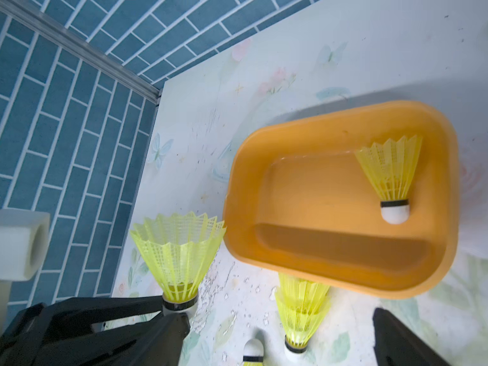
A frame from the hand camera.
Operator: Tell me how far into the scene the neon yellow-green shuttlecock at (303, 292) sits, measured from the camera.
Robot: about 0.224 m
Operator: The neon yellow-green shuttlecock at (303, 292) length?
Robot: about 0.048 m
